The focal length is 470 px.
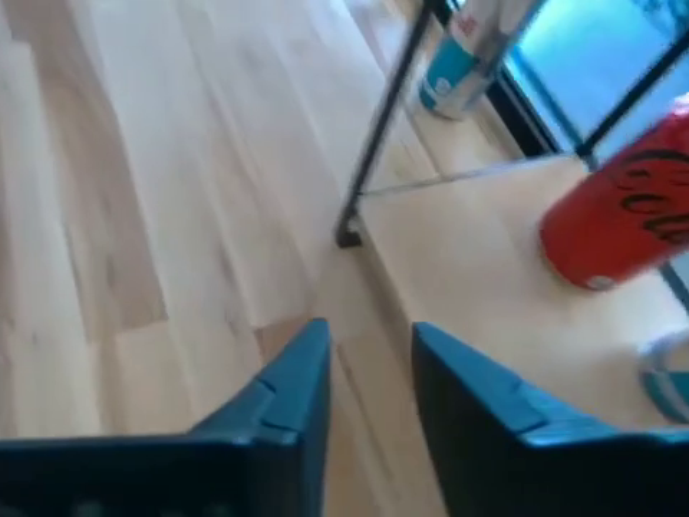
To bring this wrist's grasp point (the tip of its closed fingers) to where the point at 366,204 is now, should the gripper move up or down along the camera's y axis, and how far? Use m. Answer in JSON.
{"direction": "up", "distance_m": 0.052}

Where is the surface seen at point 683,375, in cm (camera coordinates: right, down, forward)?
(18.7, 6.5, 25.6)

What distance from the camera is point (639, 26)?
2.443m

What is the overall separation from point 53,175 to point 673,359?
0.385m

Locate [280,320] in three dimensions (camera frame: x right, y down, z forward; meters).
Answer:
(-0.039, 0.038, 0.284)

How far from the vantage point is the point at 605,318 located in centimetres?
29.3

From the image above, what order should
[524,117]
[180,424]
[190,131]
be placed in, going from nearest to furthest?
[180,424], [190,131], [524,117]

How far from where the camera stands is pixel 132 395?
24.3cm

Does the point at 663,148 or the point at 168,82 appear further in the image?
the point at 168,82

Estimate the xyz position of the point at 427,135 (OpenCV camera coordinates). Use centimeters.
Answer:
(6.9, -10.3, 39.3)

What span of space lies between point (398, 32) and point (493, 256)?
0.269 m

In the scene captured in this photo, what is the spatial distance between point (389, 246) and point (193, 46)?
0.237 metres

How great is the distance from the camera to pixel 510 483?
6.0 cm

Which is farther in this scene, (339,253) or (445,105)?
(445,105)

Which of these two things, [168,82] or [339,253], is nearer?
[339,253]

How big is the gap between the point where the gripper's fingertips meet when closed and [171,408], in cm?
18.0

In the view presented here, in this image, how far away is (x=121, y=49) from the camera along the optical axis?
34.8cm

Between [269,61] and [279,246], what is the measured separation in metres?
0.174

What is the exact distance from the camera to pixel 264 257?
30.1cm

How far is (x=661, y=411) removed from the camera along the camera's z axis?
27.2 cm

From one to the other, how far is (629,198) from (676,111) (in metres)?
0.045

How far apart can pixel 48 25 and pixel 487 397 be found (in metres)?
0.410

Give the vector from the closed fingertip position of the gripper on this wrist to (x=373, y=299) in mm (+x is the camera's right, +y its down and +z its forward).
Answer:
(10, 8, 199)

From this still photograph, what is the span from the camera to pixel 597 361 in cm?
27.7

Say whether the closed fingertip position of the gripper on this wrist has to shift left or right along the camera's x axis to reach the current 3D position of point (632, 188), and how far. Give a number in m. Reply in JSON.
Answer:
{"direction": "right", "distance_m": 0.136}

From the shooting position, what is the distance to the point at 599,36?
229.8 cm

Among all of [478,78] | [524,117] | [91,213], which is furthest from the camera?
[524,117]
